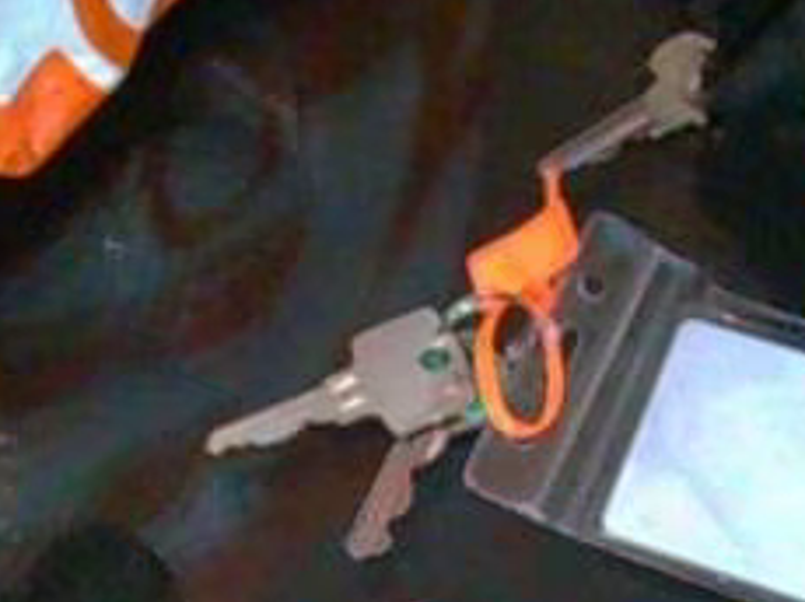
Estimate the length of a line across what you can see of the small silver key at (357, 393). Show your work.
Real size: about 5.3 cm
Opposite edges: (212, 452), (463, 351)
Size in the image = sqrt((463 - 212)^2 + (452 - 351)^2) = 271 px
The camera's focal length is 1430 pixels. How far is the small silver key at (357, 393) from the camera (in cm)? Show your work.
Distance = focal length * real size / size in the image = 1430 * 5.3 / 271 = 28.0 cm
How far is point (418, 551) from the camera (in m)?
0.269
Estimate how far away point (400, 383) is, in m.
0.279
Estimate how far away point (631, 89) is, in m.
0.323
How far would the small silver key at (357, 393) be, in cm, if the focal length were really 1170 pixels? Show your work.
Distance = focal length * real size / size in the image = 1170 * 5.3 / 271 = 22.9 cm
